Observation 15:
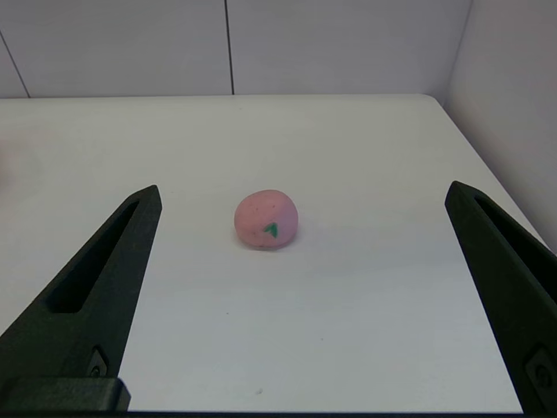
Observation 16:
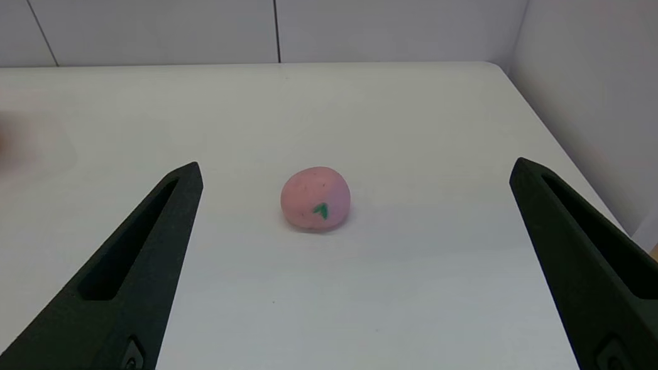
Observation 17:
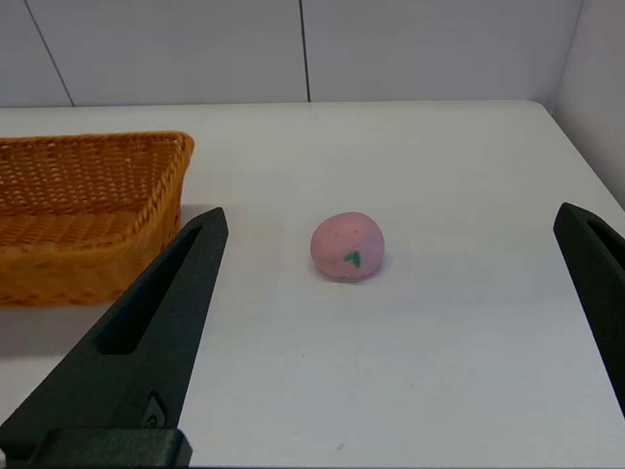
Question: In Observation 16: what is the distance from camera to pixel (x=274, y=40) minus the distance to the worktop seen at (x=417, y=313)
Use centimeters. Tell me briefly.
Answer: Something like 33.3 centimetres.

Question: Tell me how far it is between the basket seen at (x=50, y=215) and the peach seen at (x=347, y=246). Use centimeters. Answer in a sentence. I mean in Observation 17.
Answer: My estimate is 39.1 centimetres.

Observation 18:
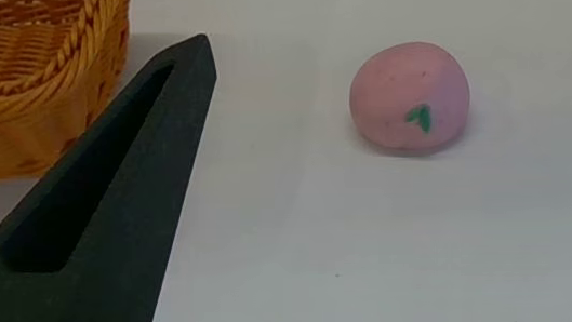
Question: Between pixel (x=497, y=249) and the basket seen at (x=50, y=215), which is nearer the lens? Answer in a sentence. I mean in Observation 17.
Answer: Pixel (x=497, y=249) is closer to the camera.

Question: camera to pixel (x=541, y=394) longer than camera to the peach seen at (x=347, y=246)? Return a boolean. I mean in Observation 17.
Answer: False

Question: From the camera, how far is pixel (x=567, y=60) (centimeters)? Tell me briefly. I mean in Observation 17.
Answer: Looks like 66.5 centimetres.

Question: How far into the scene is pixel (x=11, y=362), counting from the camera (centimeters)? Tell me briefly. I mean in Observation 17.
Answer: Around 37.7 centimetres.

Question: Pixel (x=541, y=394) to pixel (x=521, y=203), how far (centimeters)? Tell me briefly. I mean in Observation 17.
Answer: Roughly 26.7 centimetres in a straight line.

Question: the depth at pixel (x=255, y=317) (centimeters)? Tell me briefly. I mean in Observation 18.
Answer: About 35.8 centimetres from the camera.

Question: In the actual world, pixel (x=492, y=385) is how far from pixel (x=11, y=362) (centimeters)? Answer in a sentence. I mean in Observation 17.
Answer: My estimate is 42.8 centimetres.

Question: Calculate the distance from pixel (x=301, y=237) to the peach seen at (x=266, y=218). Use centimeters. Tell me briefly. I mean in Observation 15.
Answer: Somewhere around 5.9 centimetres.

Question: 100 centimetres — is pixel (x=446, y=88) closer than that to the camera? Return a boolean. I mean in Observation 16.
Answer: True

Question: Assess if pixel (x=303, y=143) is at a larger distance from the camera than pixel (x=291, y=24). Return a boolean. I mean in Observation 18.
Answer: False

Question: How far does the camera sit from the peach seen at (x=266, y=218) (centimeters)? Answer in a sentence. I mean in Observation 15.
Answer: That's 40.7 centimetres.

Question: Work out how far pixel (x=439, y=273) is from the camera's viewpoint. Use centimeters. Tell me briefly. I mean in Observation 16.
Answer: Close to 39.5 centimetres.

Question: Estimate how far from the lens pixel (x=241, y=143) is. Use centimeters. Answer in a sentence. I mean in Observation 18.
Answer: That's 44.6 centimetres.

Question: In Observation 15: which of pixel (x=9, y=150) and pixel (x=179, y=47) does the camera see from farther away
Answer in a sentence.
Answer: Pixel (x=179, y=47), it's more distant.

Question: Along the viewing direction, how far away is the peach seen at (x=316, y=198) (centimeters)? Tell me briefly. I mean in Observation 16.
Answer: 40.6 centimetres, roughly.

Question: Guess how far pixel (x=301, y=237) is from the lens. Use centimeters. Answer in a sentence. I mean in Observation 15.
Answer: It's about 44.4 centimetres away.

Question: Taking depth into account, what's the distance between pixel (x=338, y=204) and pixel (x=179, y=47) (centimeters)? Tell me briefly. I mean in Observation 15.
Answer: Estimated: 41.0 centimetres.

